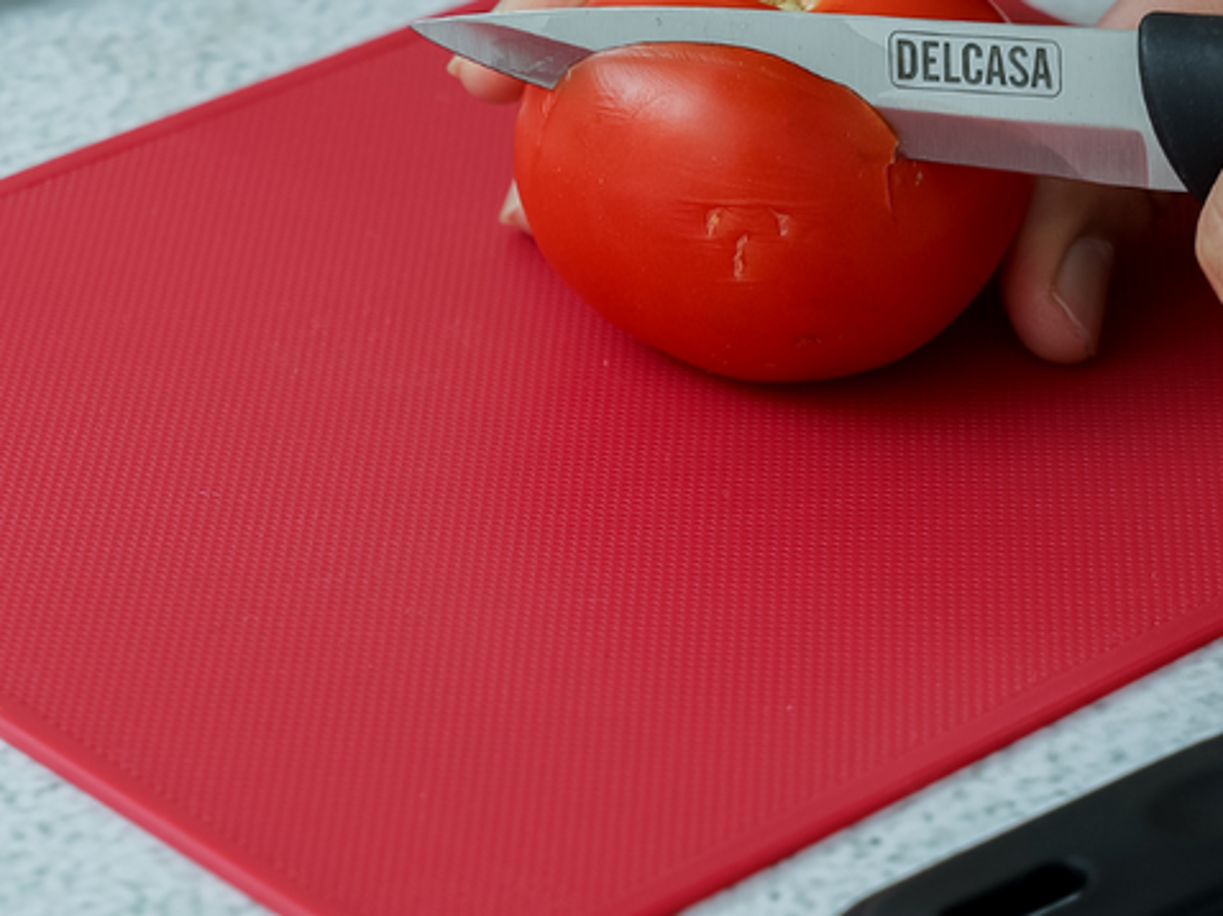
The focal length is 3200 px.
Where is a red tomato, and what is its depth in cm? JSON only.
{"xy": [758, 172], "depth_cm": 40.3}
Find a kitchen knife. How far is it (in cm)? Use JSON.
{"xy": [976, 78], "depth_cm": 40.5}
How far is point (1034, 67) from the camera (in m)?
0.404
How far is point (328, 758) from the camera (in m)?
0.366
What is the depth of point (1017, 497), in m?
0.410
